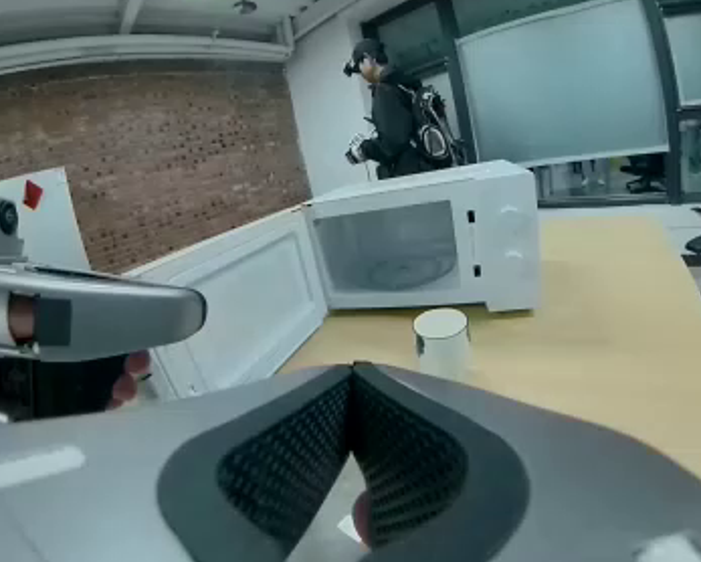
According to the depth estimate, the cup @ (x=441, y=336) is 0.38 meters from the camera.
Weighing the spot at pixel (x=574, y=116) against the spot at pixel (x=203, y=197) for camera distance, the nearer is the spot at pixel (x=574, y=116).
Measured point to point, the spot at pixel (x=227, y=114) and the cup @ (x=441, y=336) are 2.95 meters apart.
